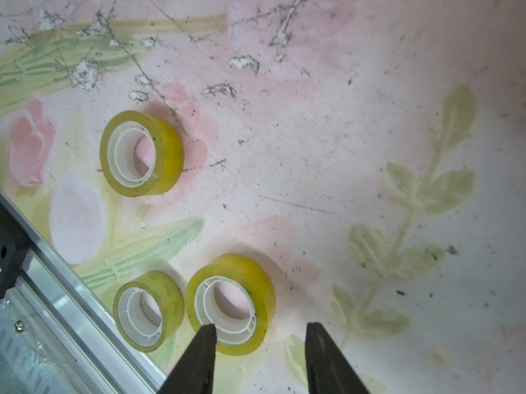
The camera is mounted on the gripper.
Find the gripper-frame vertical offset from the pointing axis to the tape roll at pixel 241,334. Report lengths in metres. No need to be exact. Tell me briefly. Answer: You'd move 0.03 meters down.
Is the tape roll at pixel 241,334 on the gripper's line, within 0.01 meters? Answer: Nope
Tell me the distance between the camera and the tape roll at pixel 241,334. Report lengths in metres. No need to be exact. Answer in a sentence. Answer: The tape roll at pixel 241,334 has a depth from the camera of 0.13 meters.
